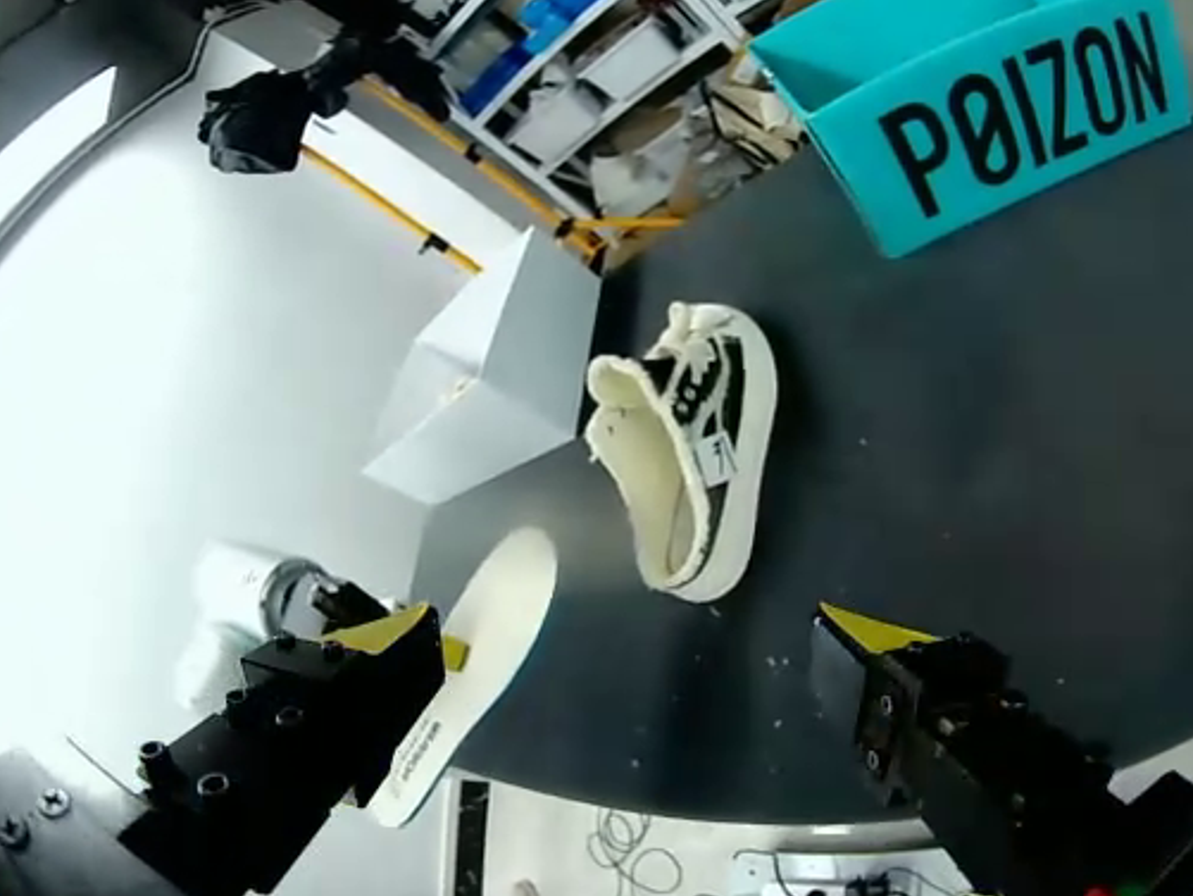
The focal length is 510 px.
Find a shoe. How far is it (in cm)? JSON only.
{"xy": [686, 434], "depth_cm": 33.9}
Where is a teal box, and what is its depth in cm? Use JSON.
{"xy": [984, 89], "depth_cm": 22.4}
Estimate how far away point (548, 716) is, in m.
0.414
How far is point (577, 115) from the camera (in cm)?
195.2
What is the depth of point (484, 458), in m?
0.651
